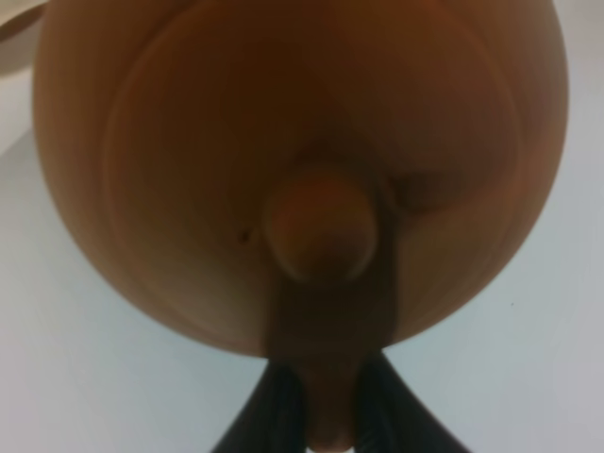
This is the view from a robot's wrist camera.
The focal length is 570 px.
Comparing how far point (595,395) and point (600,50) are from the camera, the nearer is point (600,50).
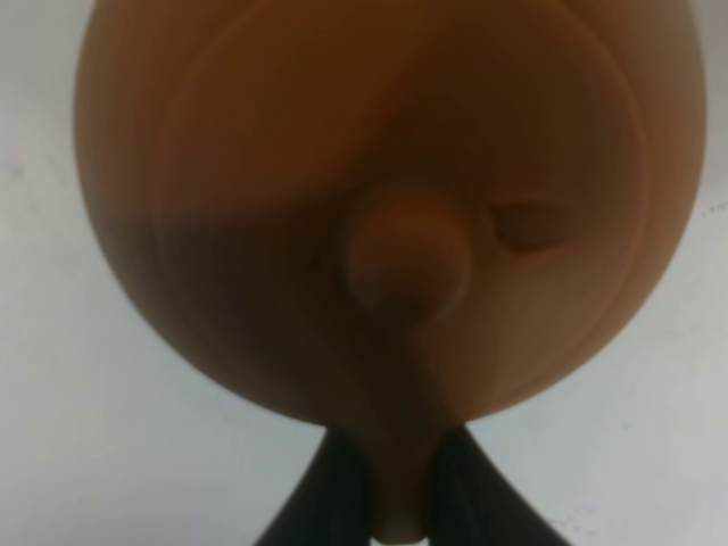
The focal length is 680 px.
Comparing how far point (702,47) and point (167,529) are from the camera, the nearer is point (702,47).
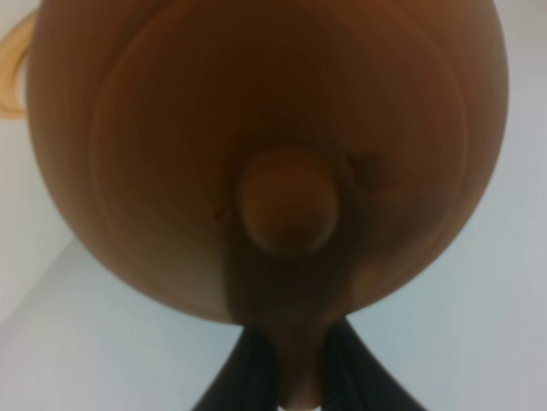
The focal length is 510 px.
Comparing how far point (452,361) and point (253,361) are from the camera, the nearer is point (253,361).
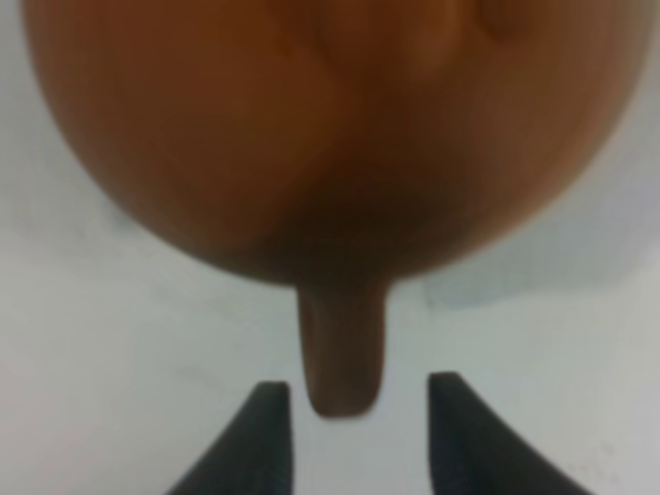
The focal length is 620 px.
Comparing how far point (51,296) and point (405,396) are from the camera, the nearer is point (405,396).
